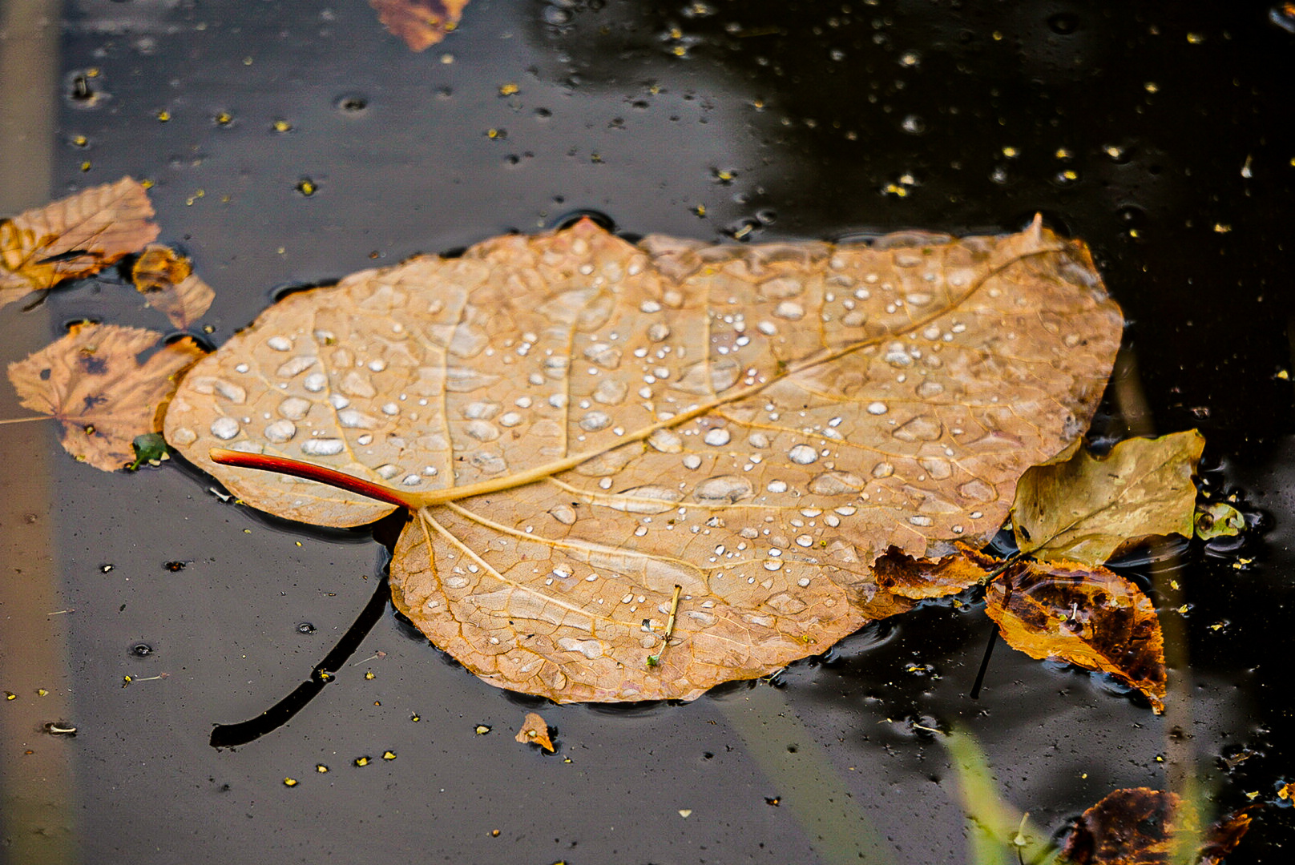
Longest visible extent of the pale brown leaf fragment at [664, 434] in centimetres? Reply in plain English.
Answer: The actual length of the pale brown leaf fragment at [664, 434] is close to 17.0 centimetres.
